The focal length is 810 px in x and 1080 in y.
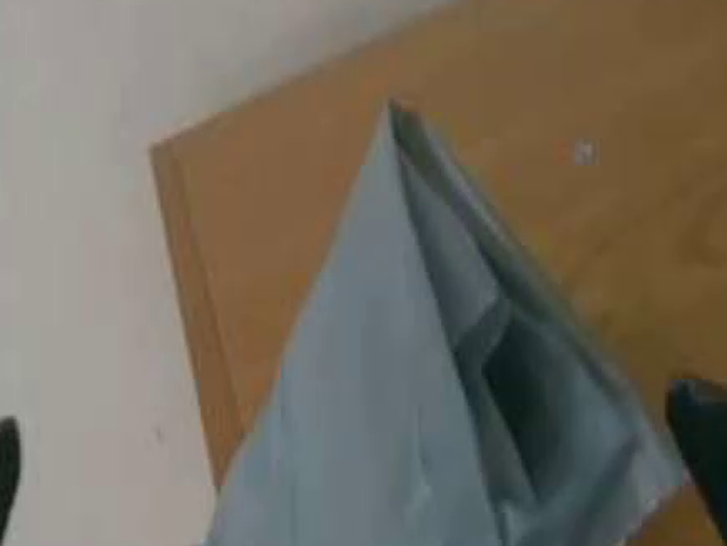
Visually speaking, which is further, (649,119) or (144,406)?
(144,406)

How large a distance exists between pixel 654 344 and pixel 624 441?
0.094m

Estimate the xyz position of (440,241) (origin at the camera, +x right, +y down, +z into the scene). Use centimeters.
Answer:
(1.4, -0.4, 15.9)

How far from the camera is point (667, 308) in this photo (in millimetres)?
253

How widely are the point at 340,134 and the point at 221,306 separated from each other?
105 mm

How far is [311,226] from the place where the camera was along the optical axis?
338 mm

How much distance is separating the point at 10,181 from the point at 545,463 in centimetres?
37.3

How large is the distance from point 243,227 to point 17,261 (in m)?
0.182

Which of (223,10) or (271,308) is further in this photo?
(223,10)

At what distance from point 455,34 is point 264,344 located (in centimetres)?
20.5

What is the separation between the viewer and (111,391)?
0.503m

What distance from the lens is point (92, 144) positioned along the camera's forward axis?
45.3 cm

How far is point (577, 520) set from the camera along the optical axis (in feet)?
0.517

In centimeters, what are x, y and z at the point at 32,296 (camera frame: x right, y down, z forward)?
(-19.6, 1.0, 46.8)

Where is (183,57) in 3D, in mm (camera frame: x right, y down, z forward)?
(-102, -90, 456)

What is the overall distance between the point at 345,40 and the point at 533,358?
34.4 centimetres

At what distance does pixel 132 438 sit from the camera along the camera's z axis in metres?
0.518

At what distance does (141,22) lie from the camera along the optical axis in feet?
1.452

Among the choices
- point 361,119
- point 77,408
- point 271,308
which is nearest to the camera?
point 271,308

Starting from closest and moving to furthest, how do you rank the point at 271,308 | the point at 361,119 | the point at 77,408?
the point at 271,308, the point at 361,119, the point at 77,408

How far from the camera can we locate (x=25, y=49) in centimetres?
42.6

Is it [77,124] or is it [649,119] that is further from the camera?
[77,124]

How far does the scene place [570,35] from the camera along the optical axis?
0.401 metres
